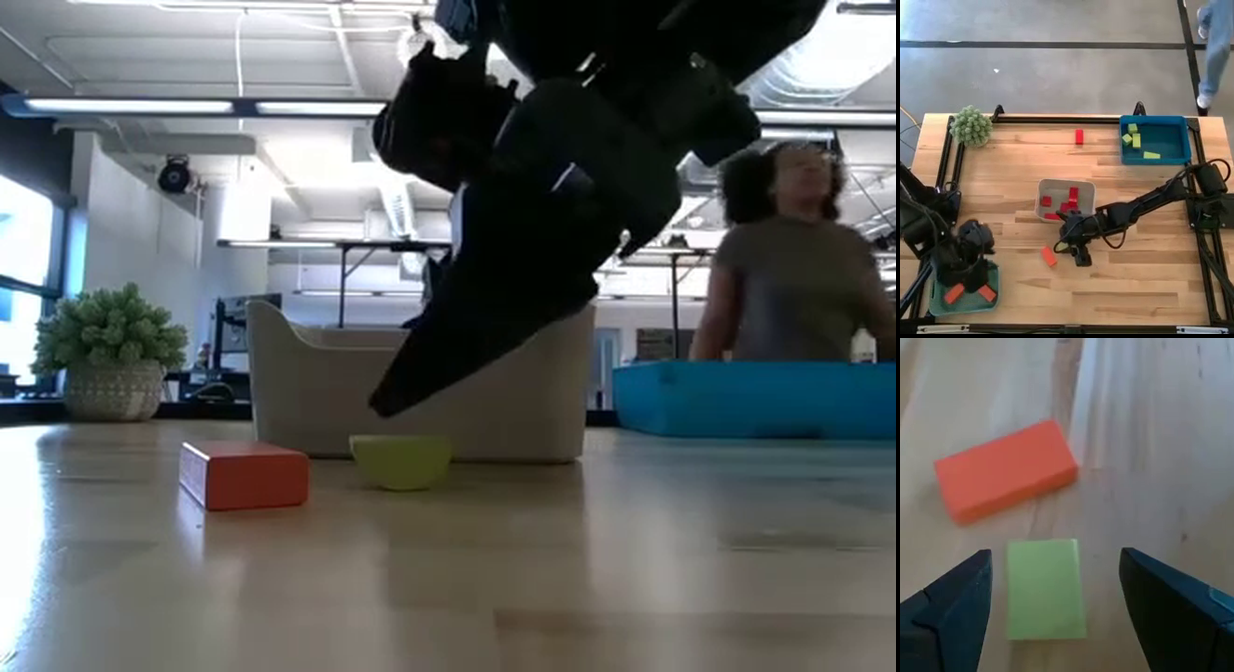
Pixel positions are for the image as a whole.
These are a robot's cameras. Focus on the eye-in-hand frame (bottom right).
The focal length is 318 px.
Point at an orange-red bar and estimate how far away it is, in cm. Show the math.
Position in the image: (1007, 471)
Endpoints: (942, 496), (1069, 448)
Size in the image = √((1069 - 942)² + (496 - 448)²) = 136 px
Actual size ≈ 6.0 cm
Depth = focal length · actual size / size in the image = 318 · 6.0 / 136 = 14.0 cm
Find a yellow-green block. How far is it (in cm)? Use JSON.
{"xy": [1046, 589], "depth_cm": 11.9}
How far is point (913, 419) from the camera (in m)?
0.18
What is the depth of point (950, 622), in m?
0.07
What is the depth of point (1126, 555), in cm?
10.0
